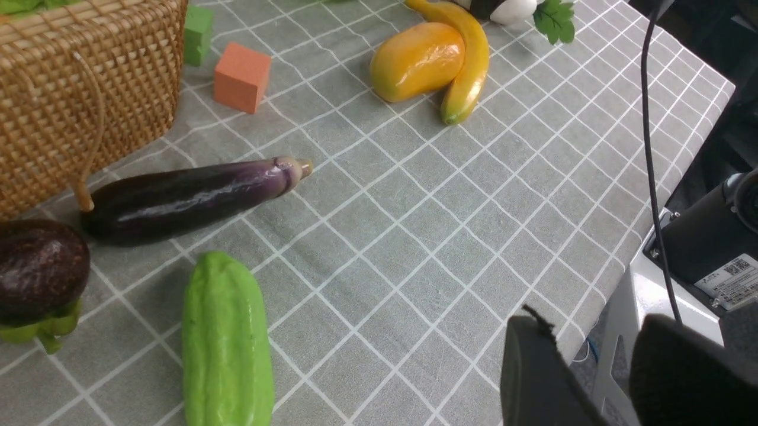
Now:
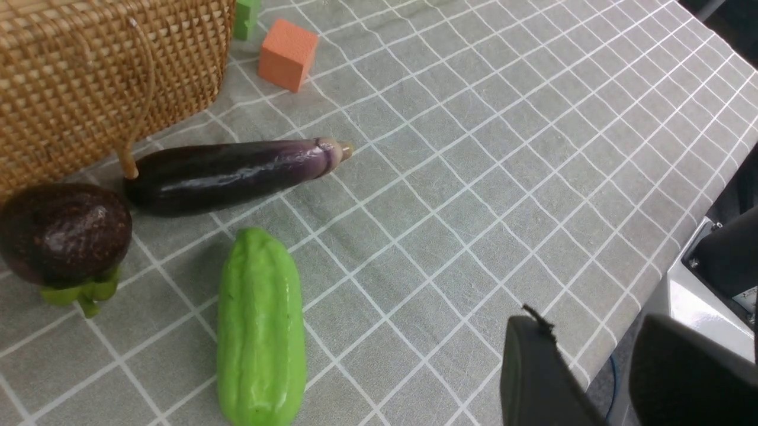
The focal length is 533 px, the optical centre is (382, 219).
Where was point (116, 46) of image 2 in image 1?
[62, 80]
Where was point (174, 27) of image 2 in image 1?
[120, 58]
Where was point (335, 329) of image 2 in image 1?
[303, 346]
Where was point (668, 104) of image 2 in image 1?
[622, 101]
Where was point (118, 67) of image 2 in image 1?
[65, 101]
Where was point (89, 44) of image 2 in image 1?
[32, 81]
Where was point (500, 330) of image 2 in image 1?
[469, 333]
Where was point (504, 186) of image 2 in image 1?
[465, 191]
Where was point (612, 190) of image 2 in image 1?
[571, 189]
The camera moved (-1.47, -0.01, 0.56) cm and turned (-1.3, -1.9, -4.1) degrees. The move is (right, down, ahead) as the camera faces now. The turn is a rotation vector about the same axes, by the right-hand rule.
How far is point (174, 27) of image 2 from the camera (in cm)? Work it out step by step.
Same point in image 1: (120, 58)
Lens distortion: small
Without the rotation = (120, 58) rotated by (1.3, 1.9, 4.1) degrees = (152, 30)
Parallax in x = 152 - 174 = -22 px
Pixels from centre = 152 - 382 = -230 px
Depth = (focal length × move right - pixels from centre × move ahead) / parallax = (533 × (-1.47) - (-230) × 0.56) / (-22) = (-783.51 - (-128.8)) / (-22) = -654.71 / (-22) = 29.8 cm
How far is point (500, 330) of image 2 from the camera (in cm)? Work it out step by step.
Same point in image 1: (469, 333)
Lens distortion: small
Without the rotation = (469, 333) rotated by (1.3, 1.9, 4.1) degrees = (479, 328)
Parallax in x = 479 - 500 = -21 px
Pixels from centre = 479 - 382 = 97 px
Depth = (focal length × move right - pixels from centre × move ahead) / parallax = (533 × (-1.47) - 97 × 0.56) / (-21) = (-783.51 - 54.32) / (-21) = -837.83 / (-21) = 39.9 cm
